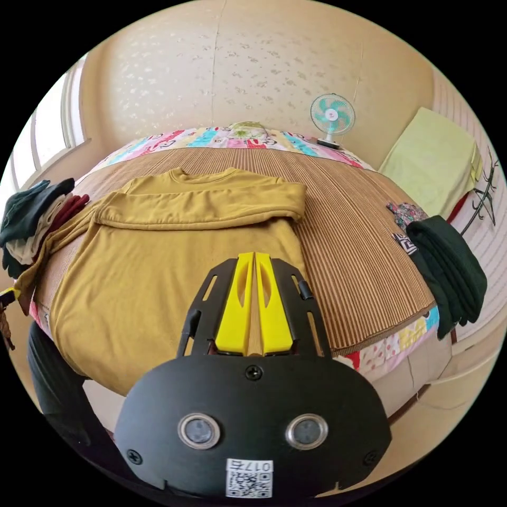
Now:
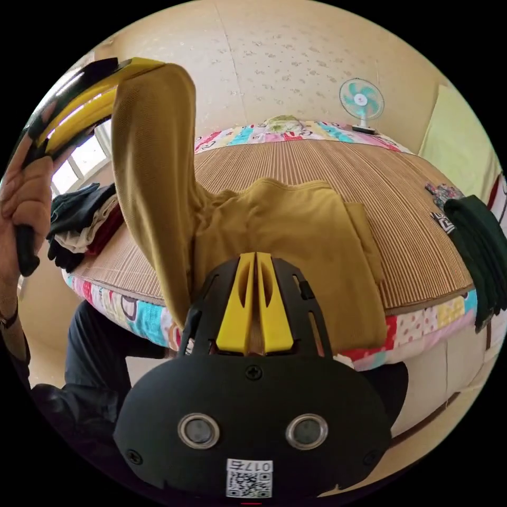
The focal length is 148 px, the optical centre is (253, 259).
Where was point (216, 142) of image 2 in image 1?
[176, 142]
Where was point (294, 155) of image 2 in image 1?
[255, 164]
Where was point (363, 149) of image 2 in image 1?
[326, 164]
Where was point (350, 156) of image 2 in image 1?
[313, 170]
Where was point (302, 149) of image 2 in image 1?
[264, 158]
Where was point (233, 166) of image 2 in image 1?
[188, 170]
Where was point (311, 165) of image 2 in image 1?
[271, 177]
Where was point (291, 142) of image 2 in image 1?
[254, 150]
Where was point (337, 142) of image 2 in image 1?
[301, 155]
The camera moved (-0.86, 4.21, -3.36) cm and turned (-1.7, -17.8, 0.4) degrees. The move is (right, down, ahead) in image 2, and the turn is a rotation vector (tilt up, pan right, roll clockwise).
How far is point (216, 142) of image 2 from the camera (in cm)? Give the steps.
Match in image 1: (176, 142)
Lens distortion: too large to triangulate
Estimated depth ≈ 91.8 cm
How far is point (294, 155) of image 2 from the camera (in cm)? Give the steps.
Match in image 1: (255, 164)
Lens distortion: too large to triangulate
Estimated depth ≈ 53.2 cm
